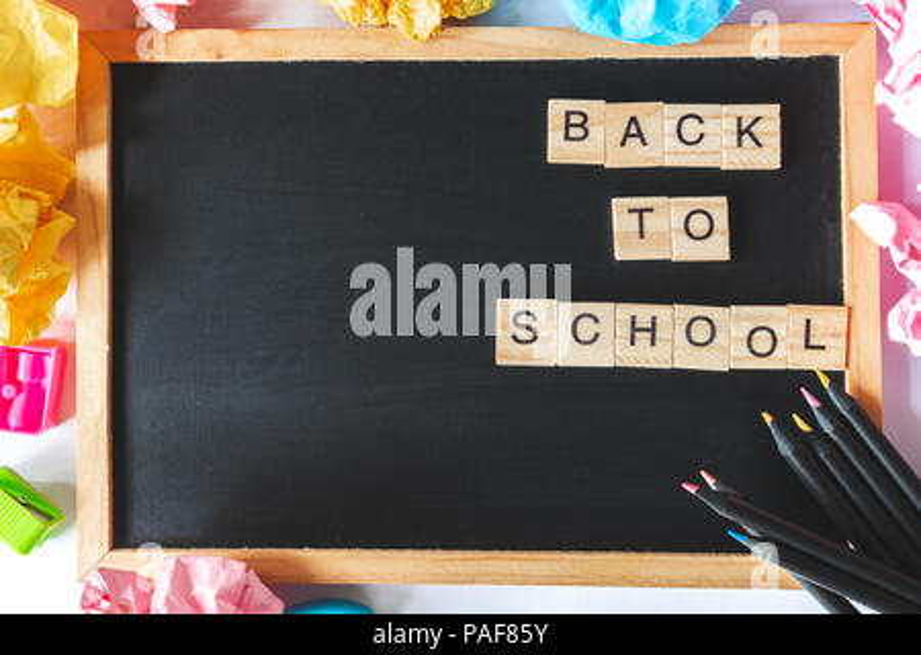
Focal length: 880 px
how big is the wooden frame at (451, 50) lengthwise 0.256 m
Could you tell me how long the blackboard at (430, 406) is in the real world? 0.235 m
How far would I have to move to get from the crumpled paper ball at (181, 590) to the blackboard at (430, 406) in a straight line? 0.094 m
